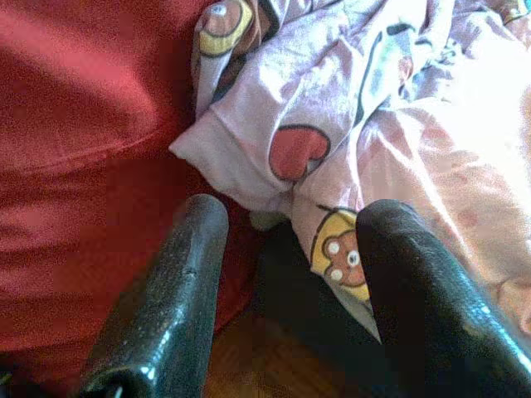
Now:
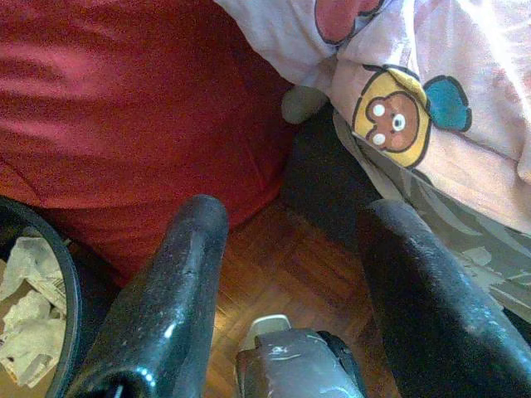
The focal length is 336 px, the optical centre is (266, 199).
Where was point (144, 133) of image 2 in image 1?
[107, 267]
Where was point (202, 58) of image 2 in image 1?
[168, 196]
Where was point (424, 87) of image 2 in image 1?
hidden
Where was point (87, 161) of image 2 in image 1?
[44, 300]
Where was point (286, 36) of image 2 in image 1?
[244, 180]
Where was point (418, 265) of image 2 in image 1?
on the gripper
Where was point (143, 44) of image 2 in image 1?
[109, 192]
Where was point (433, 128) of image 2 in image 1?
hidden
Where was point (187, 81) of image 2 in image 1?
[152, 217]
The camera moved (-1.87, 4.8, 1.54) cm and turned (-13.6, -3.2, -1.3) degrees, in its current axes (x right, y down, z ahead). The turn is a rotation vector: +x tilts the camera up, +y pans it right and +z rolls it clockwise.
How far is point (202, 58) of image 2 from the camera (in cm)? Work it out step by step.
Match in image 1: (168, 196)
Lens distortion: small
With the camera's turn undone = (168, 196) rotated by (13.6, 3.2, 1.3) degrees = (186, 113)
Disparity in y = 113 − 58 = 55 px
Pixels from centre = 113 − 199 = -86 px
Depth = (focal length × move down − pixels from centre × move ahead) / disparity = (336 × 4.8 − (-86) × 1.54) / 55 = (1612.8 − (-132.44)) / 55 = 1745.24 / 55 = 31.7 cm
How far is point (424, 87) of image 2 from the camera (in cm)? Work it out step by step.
Match in image 1: hidden, so can't triangulate
Depth ≈ 27.2 cm
